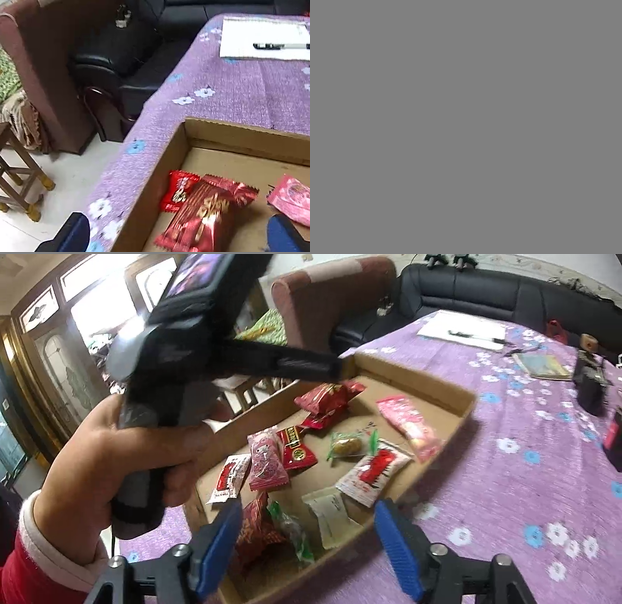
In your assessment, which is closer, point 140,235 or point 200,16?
point 140,235

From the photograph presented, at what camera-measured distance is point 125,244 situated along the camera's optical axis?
0.183 meters

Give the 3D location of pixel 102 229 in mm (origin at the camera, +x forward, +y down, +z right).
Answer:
(220, 96, -51)

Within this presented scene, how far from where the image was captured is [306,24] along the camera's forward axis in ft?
1.533

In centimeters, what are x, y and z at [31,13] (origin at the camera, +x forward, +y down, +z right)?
(93.8, -50.2, -55.0)

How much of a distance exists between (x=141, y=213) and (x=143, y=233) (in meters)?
0.019

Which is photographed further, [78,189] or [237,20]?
[78,189]

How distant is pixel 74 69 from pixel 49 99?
0.199m

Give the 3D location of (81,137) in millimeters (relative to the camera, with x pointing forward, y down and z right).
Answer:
(1423, 62, -429)

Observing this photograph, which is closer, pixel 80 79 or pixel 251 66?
pixel 251 66

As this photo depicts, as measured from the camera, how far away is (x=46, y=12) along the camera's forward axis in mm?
1012

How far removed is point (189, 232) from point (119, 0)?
1576 millimetres

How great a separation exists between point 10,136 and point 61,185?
1.381ft

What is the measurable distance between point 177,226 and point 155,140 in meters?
0.127

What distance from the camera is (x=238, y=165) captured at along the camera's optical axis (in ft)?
0.797

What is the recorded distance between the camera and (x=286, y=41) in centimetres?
41.9

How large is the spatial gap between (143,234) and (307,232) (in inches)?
5.66

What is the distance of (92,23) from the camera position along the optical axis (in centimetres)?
129.6

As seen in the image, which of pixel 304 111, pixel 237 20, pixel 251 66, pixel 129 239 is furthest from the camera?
pixel 237 20

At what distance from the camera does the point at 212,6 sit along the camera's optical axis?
123.9 cm

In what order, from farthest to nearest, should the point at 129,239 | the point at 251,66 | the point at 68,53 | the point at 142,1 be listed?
the point at 142,1
the point at 68,53
the point at 251,66
the point at 129,239

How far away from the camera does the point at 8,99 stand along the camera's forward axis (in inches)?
55.93

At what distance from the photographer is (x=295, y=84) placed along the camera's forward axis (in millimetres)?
326
